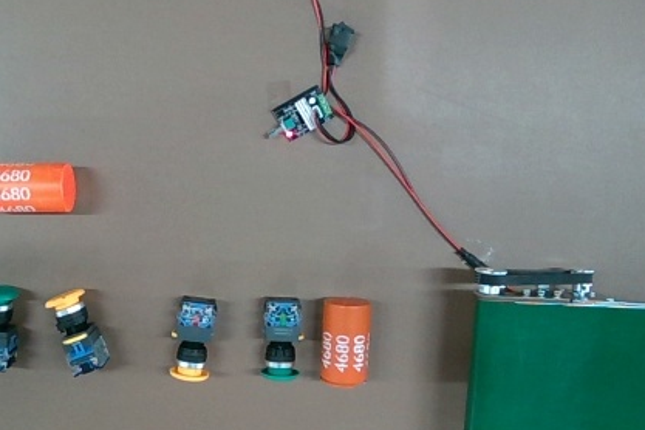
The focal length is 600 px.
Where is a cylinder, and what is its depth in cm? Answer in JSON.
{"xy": [6, 187], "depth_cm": 54.3}
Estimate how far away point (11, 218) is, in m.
0.588
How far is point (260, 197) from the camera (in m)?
0.588
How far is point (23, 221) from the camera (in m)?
0.589
